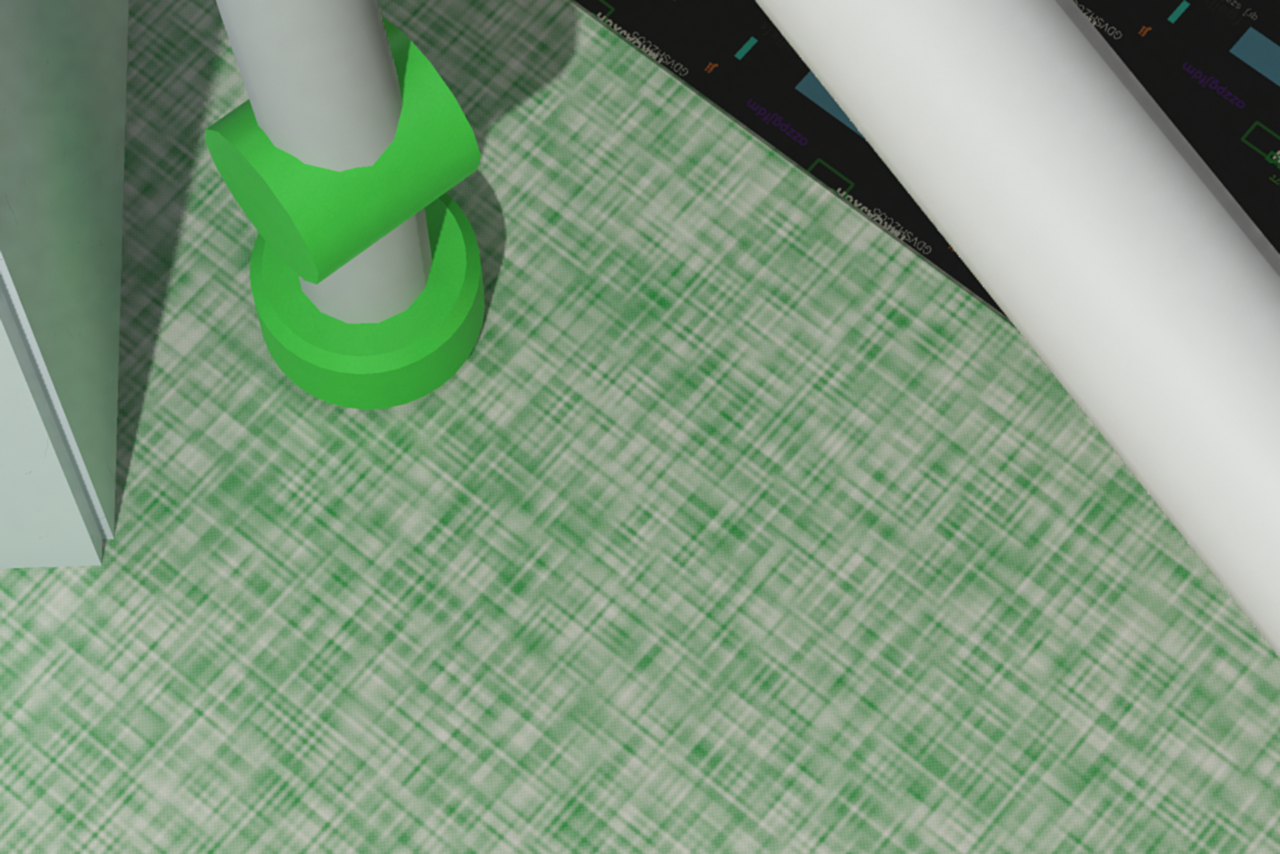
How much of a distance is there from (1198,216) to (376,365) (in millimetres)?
534

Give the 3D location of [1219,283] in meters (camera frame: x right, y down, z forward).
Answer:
(0.092, -0.023, 0.586)

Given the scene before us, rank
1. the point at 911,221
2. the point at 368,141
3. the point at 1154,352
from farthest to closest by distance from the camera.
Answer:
the point at 911,221
the point at 368,141
the point at 1154,352

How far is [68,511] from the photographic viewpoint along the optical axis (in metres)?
1.067

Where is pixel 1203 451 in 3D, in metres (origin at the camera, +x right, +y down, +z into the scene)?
(0.089, 0.004, 0.585)

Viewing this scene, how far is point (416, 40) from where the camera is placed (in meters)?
1.176

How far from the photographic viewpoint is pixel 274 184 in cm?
100.7

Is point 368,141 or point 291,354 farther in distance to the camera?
point 291,354

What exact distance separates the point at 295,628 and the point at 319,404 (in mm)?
73

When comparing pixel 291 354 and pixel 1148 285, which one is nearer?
pixel 1148 285

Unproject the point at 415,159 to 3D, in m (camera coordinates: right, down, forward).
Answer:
(-0.062, -0.074, 1.021)

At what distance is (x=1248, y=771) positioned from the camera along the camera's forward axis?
3.542 feet

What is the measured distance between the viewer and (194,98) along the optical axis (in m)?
1.169

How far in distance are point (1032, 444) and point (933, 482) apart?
3.3 cm

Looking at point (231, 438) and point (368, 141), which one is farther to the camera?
point (231, 438)

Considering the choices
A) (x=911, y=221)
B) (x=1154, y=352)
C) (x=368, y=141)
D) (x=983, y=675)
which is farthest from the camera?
(x=911, y=221)

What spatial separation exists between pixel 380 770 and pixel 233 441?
0.115 metres

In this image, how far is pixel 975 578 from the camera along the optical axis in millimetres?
1104

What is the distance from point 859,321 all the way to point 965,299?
0.110ft

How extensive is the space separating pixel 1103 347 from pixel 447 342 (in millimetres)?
530

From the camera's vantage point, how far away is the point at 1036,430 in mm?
1122

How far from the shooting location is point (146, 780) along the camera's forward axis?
1.082 m

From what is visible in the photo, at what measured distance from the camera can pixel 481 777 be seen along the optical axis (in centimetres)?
108.1
